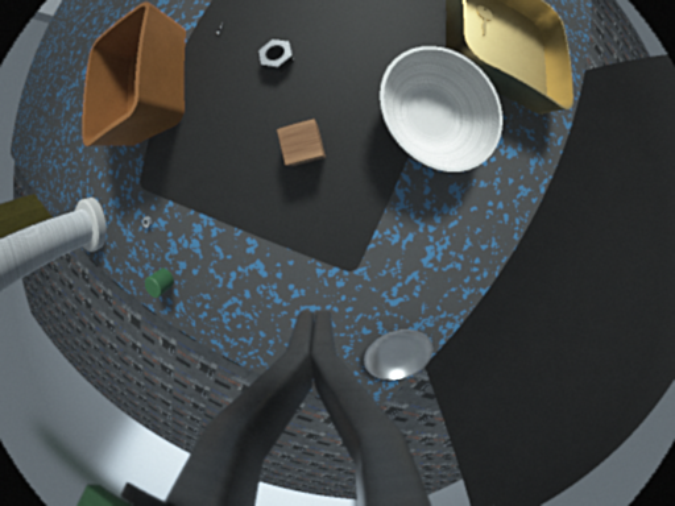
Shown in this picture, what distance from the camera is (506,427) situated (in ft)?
0.91

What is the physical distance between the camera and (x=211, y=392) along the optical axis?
1634mm

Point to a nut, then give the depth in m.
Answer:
(274, 49), 0.184 m

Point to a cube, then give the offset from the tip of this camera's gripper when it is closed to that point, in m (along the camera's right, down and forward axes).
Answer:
[301,142], offset (-0.021, -0.136, 0.080)

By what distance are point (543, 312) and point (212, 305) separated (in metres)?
0.58

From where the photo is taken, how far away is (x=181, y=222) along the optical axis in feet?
0.84

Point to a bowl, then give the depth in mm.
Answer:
[440, 108], 206 mm

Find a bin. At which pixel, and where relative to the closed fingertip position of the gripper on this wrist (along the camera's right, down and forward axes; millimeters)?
[152, 79], offset (-175, -213, 28)

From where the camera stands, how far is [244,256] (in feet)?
0.88

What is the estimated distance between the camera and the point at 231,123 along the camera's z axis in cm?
21.8

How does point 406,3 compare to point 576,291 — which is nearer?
point 406,3

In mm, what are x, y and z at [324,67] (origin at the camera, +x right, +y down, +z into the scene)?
(-13, -194, 198)

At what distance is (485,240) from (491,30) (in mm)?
281

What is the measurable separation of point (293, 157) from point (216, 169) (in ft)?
0.34

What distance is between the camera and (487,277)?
0.895 feet

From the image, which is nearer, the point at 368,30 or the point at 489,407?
the point at 368,30

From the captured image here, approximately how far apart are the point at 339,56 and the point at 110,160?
35.0 centimetres

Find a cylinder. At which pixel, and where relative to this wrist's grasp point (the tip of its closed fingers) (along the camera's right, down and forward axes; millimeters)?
[158,282], offset (-221, 0, 134)

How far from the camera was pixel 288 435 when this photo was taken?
181.5 centimetres

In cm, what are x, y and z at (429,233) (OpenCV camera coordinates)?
(10.3, -2.2, 25.6)

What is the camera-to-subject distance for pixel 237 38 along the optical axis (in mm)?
182

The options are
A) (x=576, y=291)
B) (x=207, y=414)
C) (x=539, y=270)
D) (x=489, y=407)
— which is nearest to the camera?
(x=576, y=291)
